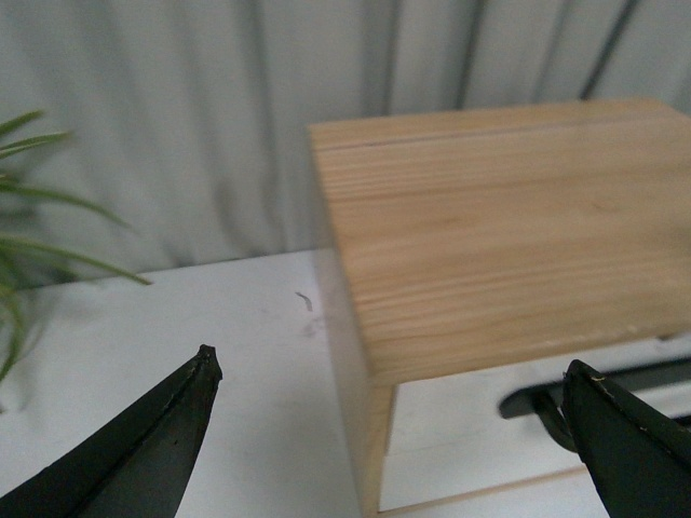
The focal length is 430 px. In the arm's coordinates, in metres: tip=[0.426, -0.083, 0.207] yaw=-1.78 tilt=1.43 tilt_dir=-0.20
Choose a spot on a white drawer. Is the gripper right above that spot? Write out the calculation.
White drawer: at (463, 431)
Going straight down, the gripper lands at: (371, 501)
Gap right in the image ≈ 0.059 m
Gap up in the image ≈ 0.069 m
Image right, in the arm's axes = (cos(yaw), sin(yaw)) = (cos(-1.78), sin(-1.78)) = (-0.208, -0.978)
Image up, in the arm's axes = (-sin(yaw), cos(yaw)) = (0.978, -0.208)
Move = gap right × image right + gap up × image up = 0.059 × (-0.208, -0.978) + 0.069 × (0.978, -0.208) = (0.055, -0.072) m
Goal = tip + move = (0.426, -0.083) + (0.055, -0.072) = (0.481, -0.155) m
Distance to move = √(0.055² + (-0.072)²) = 0.091 m
Lined up (within 0.02 m)? 0.091 ≥ 0.02, so no
